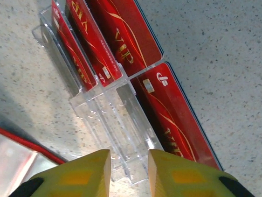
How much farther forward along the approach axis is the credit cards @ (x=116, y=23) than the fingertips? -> 8.0 centimetres
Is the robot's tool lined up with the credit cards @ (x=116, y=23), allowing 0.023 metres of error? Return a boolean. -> False
